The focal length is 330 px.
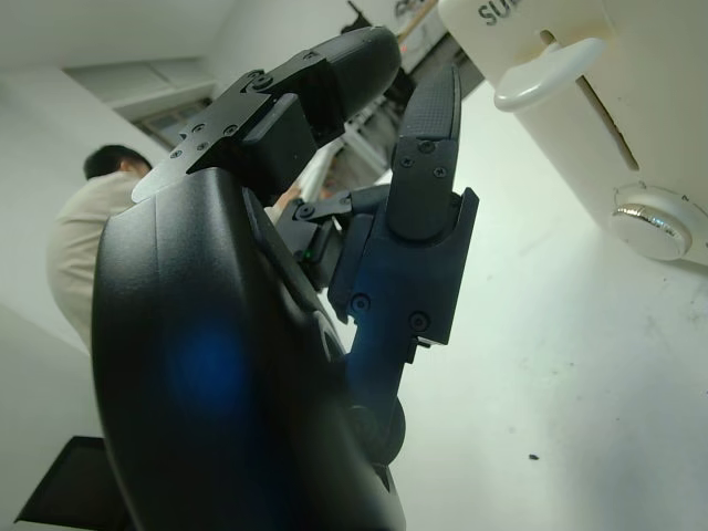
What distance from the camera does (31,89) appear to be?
2156 mm

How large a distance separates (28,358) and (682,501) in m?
2.010

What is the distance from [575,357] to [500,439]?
5.8 centimetres

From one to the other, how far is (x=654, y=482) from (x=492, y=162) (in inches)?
12.09

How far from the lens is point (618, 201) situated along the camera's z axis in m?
0.139

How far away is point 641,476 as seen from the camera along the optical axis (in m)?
0.123

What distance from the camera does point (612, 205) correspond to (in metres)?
0.153

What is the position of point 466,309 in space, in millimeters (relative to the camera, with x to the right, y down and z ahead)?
(92, 39, 249)

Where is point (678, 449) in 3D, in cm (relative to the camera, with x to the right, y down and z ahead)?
(12.7, 7.3, 11.9)

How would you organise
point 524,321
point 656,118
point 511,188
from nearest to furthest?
point 656,118, point 524,321, point 511,188

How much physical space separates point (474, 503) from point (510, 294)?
126mm

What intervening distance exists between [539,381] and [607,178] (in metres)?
0.107

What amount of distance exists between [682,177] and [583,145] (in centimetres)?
3.5

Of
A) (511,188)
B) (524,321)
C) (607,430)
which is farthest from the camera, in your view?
(511,188)

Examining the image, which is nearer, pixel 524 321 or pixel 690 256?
pixel 690 256

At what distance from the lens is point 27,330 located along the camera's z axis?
1.452m

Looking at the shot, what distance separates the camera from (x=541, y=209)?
0.836ft

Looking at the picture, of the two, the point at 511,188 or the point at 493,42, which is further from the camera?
the point at 511,188

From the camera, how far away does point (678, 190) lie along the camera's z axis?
0.383ft

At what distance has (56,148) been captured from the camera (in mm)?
2090

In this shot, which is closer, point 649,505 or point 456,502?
point 649,505

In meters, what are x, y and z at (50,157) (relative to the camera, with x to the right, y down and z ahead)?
(-1.841, -0.622, 2.022)

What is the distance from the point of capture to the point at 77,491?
112.8 cm
